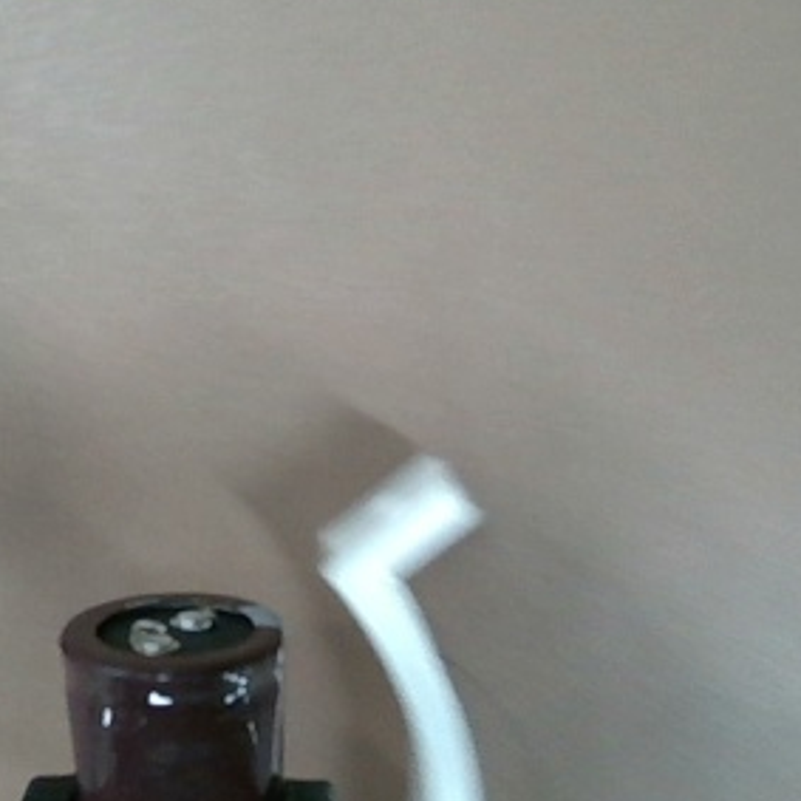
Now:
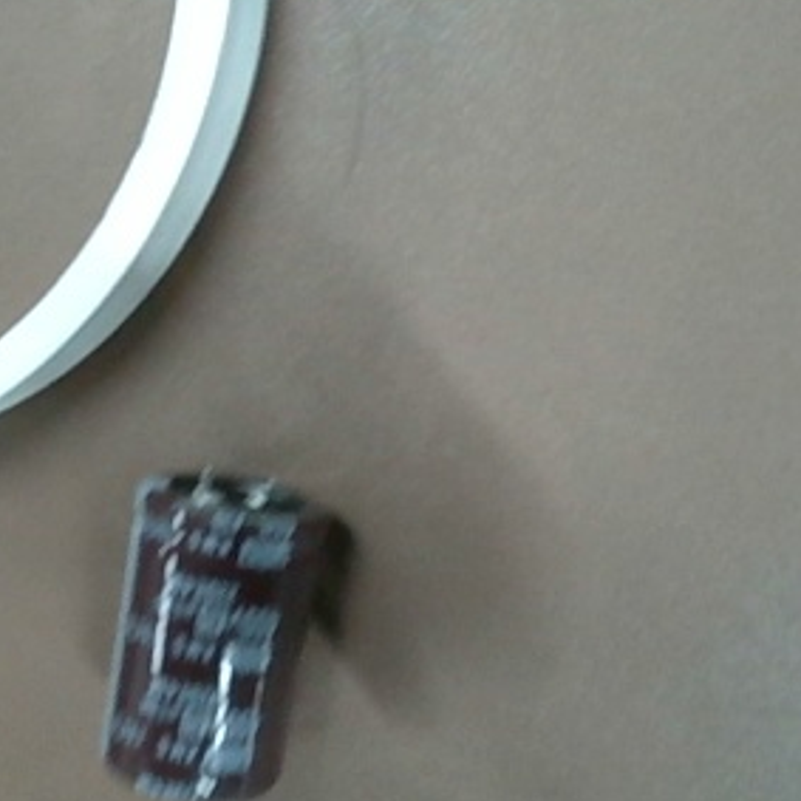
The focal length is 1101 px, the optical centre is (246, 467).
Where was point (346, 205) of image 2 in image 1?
out of view
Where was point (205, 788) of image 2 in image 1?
out of view
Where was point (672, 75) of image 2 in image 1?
[767, 722]
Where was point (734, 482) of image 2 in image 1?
out of view
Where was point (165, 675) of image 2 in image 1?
out of view
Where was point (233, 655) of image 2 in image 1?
out of view
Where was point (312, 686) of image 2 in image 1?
out of view
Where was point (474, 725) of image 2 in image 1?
out of view
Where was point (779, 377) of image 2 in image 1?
out of view
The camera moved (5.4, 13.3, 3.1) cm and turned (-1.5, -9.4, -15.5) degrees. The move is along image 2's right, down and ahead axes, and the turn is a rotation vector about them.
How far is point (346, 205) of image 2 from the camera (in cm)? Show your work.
In image 1: out of view, so can't triangulate
Estimated depth: about 17.5 cm
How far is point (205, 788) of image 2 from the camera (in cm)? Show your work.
In image 1: out of view, so can't triangulate
Estimated depth: about 16.6 cm
